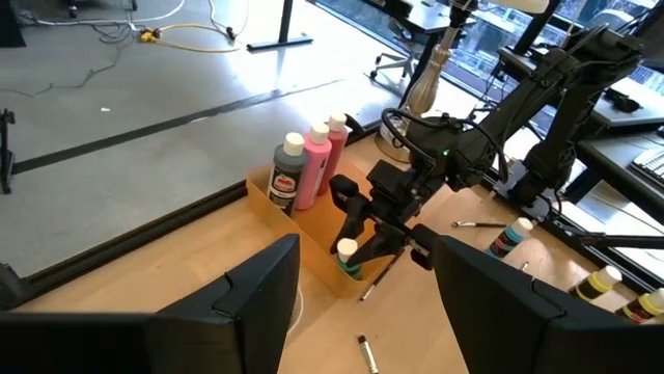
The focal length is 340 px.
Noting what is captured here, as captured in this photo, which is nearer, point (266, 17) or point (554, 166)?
point (554, 166)

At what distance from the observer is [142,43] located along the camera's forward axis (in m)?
2.48

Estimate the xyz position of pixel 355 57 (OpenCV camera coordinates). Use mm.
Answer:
(200, -1311, 3311)

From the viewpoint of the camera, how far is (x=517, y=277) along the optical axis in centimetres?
7.5

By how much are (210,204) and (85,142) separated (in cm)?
157.7

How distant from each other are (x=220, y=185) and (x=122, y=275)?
1.32 meters

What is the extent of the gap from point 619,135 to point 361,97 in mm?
1943

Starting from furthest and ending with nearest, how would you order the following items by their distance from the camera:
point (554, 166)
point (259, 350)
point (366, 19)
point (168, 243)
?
point (366, 19) > point (554, 166) > point (168, 243) > point (259, 350)

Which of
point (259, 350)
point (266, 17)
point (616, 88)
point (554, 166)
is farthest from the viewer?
point (266, 17)

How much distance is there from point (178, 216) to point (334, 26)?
3.72m

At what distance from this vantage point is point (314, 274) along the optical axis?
1.693 feet

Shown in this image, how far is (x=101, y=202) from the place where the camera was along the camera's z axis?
1471 mm

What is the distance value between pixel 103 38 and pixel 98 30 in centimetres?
13.3

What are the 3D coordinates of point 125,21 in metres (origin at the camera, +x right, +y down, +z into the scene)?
(-1.655, -1.332, 2.617)

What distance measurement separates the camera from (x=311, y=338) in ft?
1.47

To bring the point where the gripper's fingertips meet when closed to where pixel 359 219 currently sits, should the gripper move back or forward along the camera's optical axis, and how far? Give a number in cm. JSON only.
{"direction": "forward", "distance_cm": 36.2}

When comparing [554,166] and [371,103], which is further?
[371,103]

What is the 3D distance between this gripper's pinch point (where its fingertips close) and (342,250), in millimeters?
339

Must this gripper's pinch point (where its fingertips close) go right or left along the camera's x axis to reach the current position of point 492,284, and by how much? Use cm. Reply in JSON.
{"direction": "right", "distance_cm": 2.4}

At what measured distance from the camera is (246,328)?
0.06 meters

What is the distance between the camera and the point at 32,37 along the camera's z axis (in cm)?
216.7

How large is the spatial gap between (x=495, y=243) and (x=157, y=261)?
570 millimetres

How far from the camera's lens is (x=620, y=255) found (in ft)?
2.33

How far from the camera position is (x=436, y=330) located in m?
0.50

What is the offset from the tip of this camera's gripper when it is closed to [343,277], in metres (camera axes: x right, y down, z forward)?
(0.002, 0.102, 0.356)

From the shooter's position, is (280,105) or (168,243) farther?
(280,105)

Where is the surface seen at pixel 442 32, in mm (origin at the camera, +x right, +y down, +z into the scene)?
(666, -977, 2069)
